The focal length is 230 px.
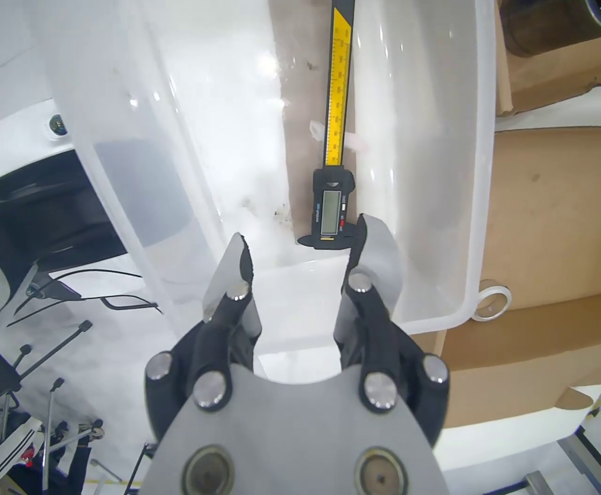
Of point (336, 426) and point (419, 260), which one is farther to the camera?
point (419, 260)

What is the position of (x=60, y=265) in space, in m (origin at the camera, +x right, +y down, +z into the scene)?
(-0.708, 0.079, 0.613)

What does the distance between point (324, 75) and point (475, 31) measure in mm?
107

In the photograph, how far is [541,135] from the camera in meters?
0.180

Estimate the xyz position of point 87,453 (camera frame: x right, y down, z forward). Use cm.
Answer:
(-174.3, 176.1, 156.4)

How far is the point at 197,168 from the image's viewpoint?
197 mm

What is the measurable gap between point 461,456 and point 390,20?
2.404 ft

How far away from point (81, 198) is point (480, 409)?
1033mm

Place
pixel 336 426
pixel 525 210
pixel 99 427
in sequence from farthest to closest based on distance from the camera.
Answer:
pixel 99 427 → pixel 525 210 → pixel 336 426

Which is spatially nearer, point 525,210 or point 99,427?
point 525,210

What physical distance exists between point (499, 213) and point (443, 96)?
0.159 metres

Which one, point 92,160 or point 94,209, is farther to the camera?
point 94,209

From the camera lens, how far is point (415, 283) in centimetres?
17.7

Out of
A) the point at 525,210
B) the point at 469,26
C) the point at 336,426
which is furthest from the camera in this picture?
the point at 525,210

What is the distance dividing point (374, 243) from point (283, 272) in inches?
6.05

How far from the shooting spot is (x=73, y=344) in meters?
1.223

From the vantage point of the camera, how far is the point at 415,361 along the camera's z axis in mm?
68

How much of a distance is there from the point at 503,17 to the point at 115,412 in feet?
8.049

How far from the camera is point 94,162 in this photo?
0.353ft

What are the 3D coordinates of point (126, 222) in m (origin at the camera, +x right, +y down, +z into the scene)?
(-0.096, -0.009, 0.120)

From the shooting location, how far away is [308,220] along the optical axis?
0.216 m

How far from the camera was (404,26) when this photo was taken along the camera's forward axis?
0.496 feet

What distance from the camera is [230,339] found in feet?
0.228
